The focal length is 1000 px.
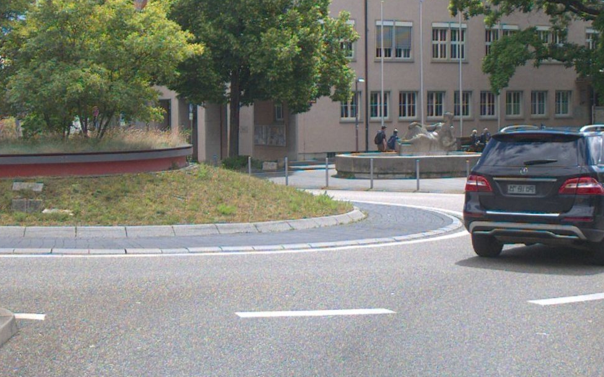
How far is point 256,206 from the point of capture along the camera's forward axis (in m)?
18.3

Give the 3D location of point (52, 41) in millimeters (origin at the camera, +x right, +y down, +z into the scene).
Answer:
(-4595, -2582, 18149)

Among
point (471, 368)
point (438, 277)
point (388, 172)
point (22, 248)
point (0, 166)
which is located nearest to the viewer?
point (471, 368)

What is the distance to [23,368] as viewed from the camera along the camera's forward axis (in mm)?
6579

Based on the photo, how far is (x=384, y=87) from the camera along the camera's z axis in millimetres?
51727

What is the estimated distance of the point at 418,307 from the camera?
9500 millimetres

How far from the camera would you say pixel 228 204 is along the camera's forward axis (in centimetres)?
1785

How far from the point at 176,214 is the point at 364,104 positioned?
130 ft

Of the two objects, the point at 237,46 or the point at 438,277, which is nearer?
the point at 438,277

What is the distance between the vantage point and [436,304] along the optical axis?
9.75 metres

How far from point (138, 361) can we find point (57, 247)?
742 cm

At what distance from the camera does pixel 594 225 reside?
12.6m

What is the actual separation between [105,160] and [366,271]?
295 inches

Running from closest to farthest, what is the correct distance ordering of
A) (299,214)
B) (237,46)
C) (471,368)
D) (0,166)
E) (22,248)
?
(471,368) → (22,248) → (0,166) → (299,214) → (237,46)

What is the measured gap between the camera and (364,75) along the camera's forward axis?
183ft

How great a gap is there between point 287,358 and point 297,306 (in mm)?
2206

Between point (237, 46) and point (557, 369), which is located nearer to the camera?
point (557, 369)

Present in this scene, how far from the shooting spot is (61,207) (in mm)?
16389

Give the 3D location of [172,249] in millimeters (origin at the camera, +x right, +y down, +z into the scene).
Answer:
(-1839, 830, 14222)

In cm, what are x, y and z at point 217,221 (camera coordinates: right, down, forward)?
(-142, 53, 1680)

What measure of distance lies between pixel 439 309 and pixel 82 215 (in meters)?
8.30

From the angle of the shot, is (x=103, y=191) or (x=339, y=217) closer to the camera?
(x=103, y=191)

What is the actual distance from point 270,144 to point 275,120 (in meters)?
1.50
